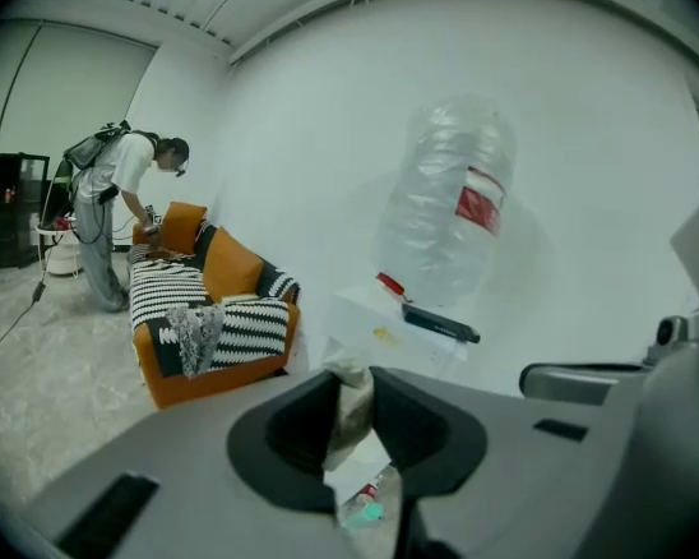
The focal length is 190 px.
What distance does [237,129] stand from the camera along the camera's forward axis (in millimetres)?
1308

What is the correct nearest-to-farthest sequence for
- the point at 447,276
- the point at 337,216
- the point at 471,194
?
the point at 471,194 → the point at 447,276 → the point at 337,216

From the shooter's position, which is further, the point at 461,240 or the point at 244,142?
the point at 244,142

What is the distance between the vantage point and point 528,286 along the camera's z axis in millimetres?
449

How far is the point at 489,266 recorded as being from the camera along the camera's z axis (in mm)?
511

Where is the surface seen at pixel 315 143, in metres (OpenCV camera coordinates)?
(-0.176, -0.687, 0.845)

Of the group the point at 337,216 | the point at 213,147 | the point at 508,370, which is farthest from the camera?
the point at 213,147

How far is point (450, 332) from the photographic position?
1.128ft

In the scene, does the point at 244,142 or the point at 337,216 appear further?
the point at 244,142

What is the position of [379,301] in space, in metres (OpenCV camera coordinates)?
(0.065, 0.049, 0.415)

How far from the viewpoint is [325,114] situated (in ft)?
2.646

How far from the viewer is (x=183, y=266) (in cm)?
116.4

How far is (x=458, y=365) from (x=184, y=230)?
208.2 centimetres

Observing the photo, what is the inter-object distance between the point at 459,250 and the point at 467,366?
44.5 centimetres

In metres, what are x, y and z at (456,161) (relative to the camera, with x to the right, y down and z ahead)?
(0.199, -0.222, 0.297)

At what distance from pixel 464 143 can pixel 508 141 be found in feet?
0.413

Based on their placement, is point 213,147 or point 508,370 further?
point 213,147

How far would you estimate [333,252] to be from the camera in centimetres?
81.9

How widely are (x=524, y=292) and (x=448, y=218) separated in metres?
0.403

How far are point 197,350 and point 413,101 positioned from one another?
120.2cm

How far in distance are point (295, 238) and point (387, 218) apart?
64.0 cm

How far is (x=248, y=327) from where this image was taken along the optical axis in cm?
66.9

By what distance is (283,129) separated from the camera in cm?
97.7
